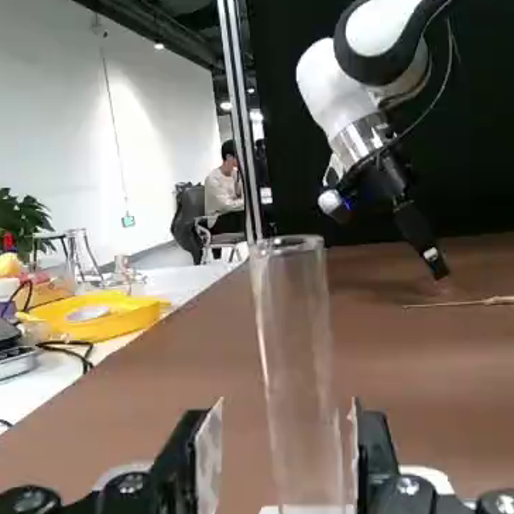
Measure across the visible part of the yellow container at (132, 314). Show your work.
Actual size ≈ 16.3 cm
Edge pixels: (50, 327), (165, 301)
Size in the image = √((165 - 50)² + (327 - 301)²) = 118 px
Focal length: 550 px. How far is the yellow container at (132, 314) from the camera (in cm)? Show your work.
Distance = focal length · actual size / size in the image = 550 · 16.3 / 118 = 76.0 cm
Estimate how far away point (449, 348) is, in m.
0.56
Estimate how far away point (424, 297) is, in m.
0.78
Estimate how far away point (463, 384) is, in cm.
47.2
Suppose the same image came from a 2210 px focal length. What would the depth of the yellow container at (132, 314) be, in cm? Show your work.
Distance = focal length · actual size / size in the image = 2210 · 16.3 / 118 = 305.3 cm
